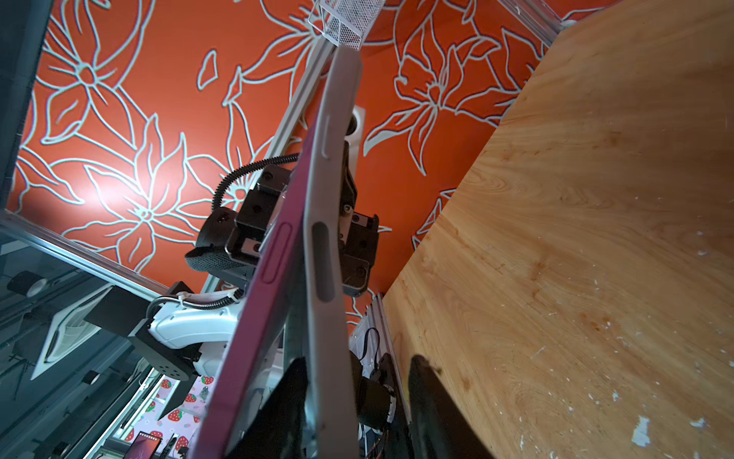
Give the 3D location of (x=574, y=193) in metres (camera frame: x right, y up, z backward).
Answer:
(0.284, 0.035, -0.339)

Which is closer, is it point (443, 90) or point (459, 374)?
point (459, 374)

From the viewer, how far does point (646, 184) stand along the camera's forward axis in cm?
26.8

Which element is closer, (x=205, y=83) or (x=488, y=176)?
(x=488, y=176)

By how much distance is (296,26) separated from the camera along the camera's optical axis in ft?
1.858

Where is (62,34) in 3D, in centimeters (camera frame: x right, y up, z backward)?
(-62.5, 37.0, -54.2)

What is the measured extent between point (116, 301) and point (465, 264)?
89.8 centimetres

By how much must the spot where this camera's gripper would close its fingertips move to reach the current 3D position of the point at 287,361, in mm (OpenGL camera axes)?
(-26, 0, -5)

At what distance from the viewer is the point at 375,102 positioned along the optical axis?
61.9cm

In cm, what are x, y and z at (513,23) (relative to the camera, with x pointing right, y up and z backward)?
(35.8, 42.9, -59.3)

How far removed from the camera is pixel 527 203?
0.401m

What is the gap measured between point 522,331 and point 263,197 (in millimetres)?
325

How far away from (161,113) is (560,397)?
0.832 meters

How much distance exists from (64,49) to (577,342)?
3.302ft

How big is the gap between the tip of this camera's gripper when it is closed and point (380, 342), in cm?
54.4

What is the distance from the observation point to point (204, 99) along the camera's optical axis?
1.942 ft

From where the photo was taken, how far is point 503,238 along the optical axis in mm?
411

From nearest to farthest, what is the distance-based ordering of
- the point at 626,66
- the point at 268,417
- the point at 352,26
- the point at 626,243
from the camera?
the point at 268,417 < the point at 626,243 < the point at 626,66 < the point at 352,26

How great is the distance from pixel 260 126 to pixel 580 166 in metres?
0.615

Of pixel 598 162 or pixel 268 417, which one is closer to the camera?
pixel 268 417

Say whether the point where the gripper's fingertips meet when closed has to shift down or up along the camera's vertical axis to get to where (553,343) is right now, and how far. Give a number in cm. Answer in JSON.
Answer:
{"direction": "down", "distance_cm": 7.0}

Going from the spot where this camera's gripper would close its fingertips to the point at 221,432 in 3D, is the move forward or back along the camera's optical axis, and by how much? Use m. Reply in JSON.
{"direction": "back", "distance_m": 0.039}

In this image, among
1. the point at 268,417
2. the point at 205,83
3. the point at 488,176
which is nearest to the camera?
the point at 268,417

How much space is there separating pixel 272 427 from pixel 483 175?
0.581m

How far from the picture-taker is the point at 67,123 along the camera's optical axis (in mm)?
586

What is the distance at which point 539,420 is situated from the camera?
25.0 centimetres

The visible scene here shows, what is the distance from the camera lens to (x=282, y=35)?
56.9 centimetres
